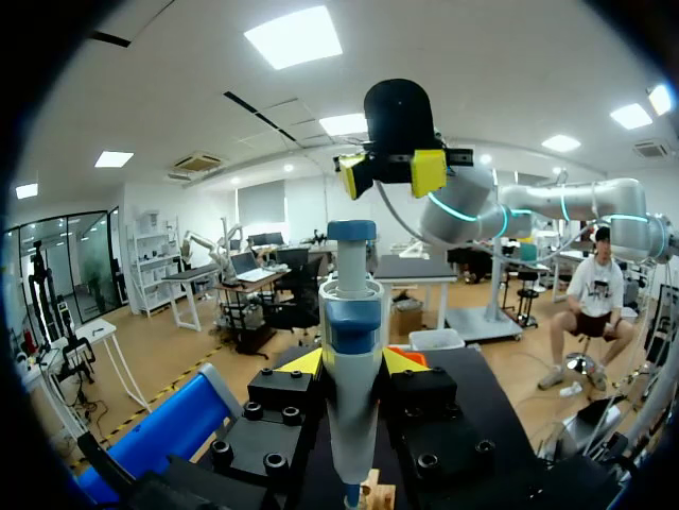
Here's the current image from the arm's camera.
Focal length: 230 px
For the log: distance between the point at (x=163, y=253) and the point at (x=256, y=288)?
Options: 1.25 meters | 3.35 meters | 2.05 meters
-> 3.35 meters
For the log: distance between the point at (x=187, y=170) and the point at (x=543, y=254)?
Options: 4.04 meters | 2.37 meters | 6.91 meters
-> 6.91 meters
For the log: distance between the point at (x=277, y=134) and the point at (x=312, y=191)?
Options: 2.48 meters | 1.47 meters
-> 2.48 meters
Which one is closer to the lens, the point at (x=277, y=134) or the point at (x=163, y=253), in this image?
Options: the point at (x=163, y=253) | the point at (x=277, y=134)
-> the point at (x=277, y=134)
